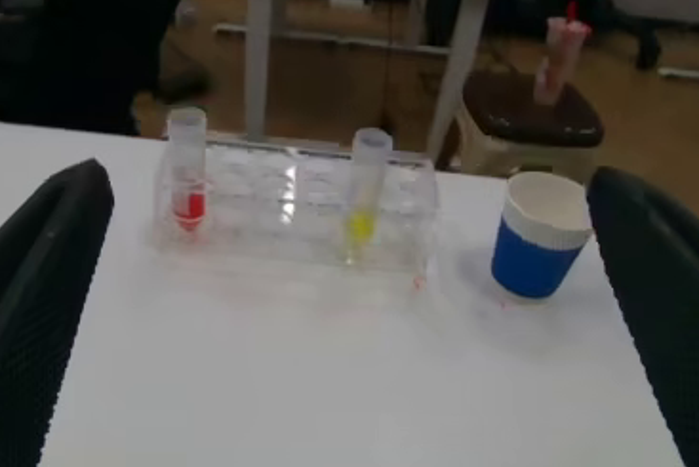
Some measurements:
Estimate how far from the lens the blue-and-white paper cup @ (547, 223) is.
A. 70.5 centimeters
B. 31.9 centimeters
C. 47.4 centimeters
C. 47.4 centimeters
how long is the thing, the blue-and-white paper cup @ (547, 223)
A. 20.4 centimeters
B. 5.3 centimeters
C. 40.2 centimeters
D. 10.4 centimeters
D. 10.4 centimeters
